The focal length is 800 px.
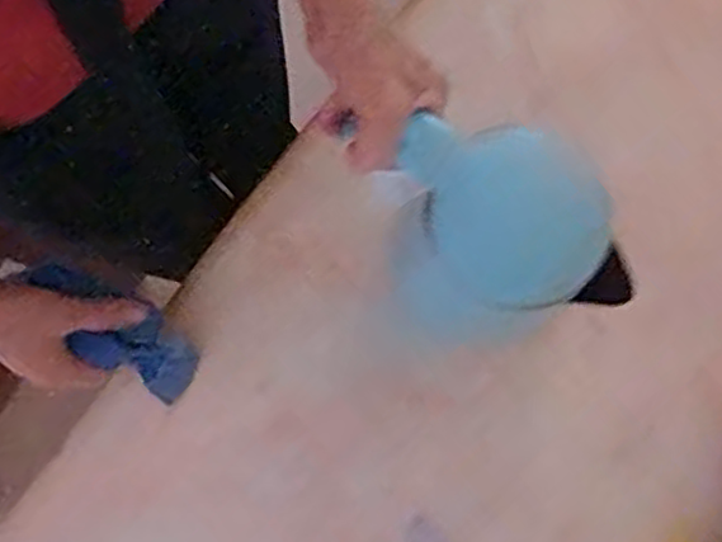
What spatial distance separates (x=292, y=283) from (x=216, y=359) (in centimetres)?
8.6

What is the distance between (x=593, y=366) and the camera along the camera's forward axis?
25.49 inches

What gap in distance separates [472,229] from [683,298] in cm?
29.0

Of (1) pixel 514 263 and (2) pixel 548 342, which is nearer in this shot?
(1) pixel 514 263

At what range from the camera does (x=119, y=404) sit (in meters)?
0.661

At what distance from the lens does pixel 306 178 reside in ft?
2.214

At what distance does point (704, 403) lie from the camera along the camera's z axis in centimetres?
62.5

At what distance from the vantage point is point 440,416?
650 mm

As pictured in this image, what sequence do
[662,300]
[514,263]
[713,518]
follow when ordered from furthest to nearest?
[662,300] → [713,518] → [514,263]

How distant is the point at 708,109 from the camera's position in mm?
683

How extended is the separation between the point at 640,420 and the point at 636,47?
0.330m

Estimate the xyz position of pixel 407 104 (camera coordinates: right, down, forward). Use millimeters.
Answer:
(27, -93, 448)

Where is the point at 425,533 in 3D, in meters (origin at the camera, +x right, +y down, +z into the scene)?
(0.053, 0.206, 0.634)

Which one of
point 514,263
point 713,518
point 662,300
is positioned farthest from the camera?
point 662,300

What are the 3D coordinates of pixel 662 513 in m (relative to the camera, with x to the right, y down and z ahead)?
(0.234, 0.188, 0.602)

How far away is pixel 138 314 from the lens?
0.580m

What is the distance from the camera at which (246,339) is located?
26.51 inches

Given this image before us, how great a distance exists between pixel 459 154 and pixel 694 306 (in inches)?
12.18

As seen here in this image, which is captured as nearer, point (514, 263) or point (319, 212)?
point (514, 263)

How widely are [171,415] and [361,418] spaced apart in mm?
149

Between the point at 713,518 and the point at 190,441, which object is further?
the point at 190,441

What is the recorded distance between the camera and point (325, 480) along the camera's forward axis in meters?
0.653

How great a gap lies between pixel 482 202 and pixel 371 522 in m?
0.309
